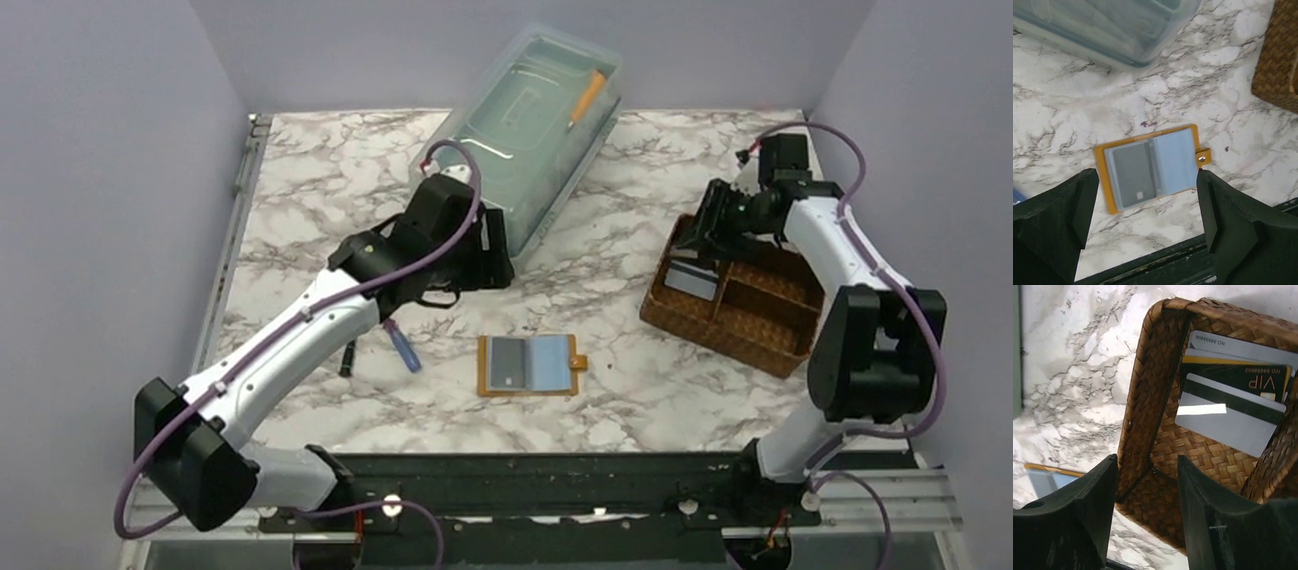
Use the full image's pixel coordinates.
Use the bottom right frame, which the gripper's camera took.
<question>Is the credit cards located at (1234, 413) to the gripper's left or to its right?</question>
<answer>Right for the credit cards located at (1234, 413).</answer>
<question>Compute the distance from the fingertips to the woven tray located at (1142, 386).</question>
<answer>56 millimetres away.</answer>
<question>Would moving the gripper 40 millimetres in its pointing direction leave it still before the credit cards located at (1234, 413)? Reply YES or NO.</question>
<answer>YES.</answer>
